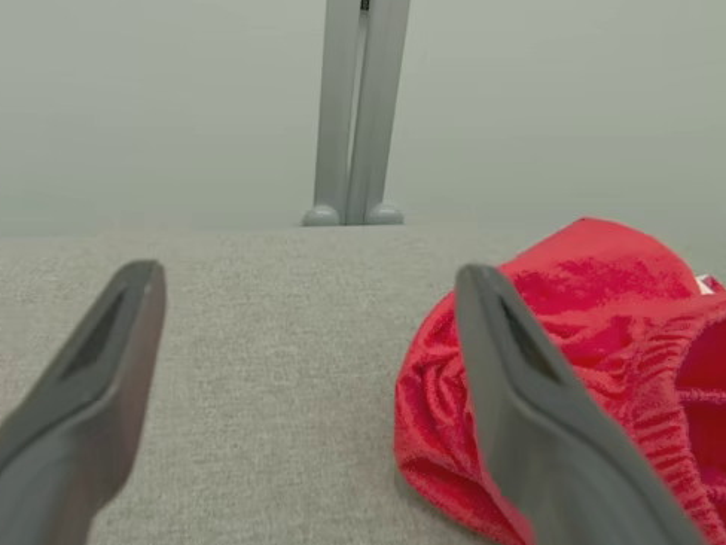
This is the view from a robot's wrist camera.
**What's the depth to pixel [274, 236]?**
0.426m.

**What's the depth to pixel [694, 57]?**
0.768m.

**What's the depth to pixel [710, 392]?**
0.222m.

**What's the depth to pixel [577, 60]?**
0.739m.

**What's the depth to pixel [256, 448]?**
0.267m.

